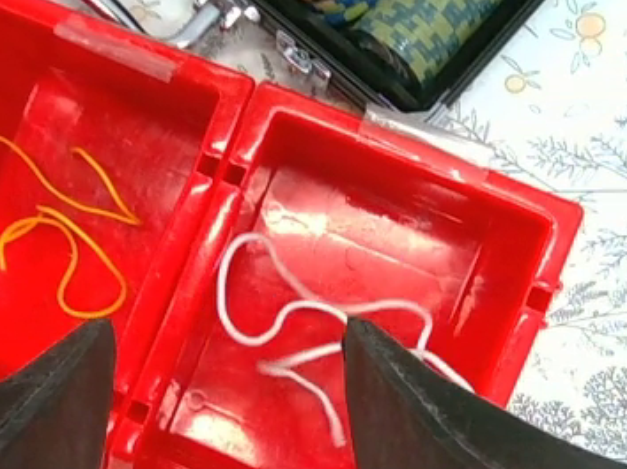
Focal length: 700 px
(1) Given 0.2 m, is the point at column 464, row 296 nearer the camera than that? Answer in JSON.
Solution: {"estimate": false}
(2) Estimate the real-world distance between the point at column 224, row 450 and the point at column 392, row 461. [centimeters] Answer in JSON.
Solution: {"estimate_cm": 22}
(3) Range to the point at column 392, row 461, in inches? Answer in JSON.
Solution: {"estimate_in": 4}
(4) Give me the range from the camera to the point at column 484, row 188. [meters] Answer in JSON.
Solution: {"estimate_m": 0.24}
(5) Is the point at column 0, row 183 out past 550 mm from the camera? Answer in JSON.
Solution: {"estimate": false}
